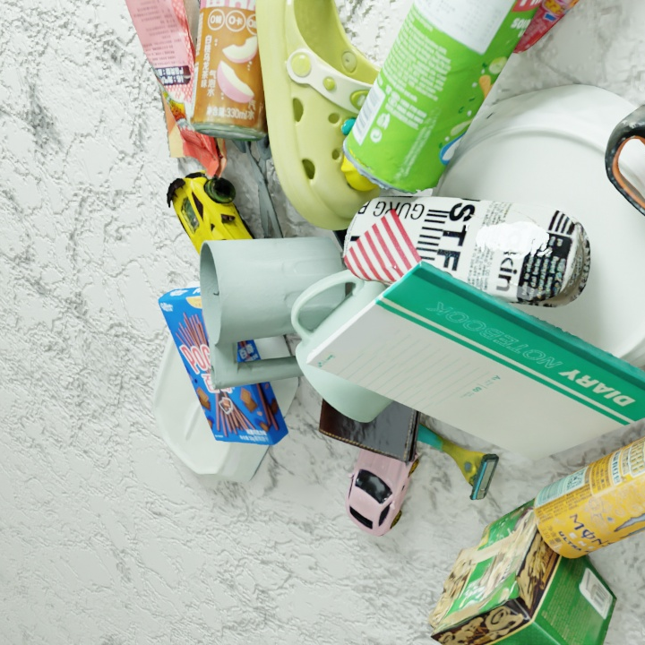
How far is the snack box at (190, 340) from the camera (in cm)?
77.1
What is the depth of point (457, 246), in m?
0.505
